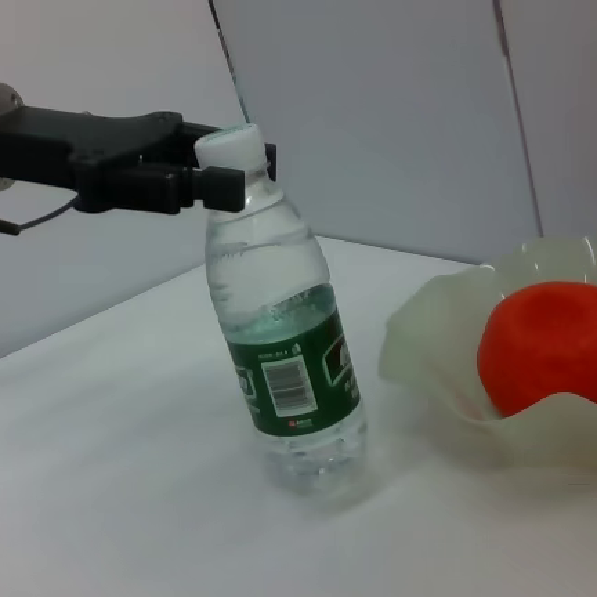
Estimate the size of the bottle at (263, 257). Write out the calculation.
Actual span ≈ 20.2 cm
Endpoints: (231, 128), (321, 490)
Apparent span = √((321 − 231)² + (490 − 128)²) = 373 px
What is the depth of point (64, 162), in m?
0.394
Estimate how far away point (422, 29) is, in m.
0.625
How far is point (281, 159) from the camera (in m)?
0.898
